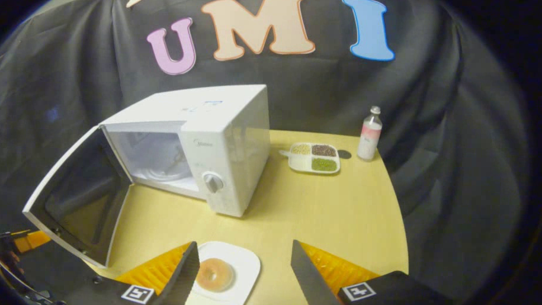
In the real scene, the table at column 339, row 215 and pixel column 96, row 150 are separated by 25.5 inches, point to point.
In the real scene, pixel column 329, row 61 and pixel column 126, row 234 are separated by 33.2 inches, point to point.
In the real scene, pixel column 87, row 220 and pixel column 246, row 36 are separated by 31.0 inches, point to point.
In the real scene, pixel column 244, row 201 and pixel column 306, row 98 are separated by 18.6 inches, point to point.
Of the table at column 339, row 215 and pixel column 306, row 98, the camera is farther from pixel column 306, row 98.
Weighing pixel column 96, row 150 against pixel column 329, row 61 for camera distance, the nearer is pixel column 96, row 150.
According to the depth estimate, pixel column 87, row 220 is 10.1 inches from the camera.
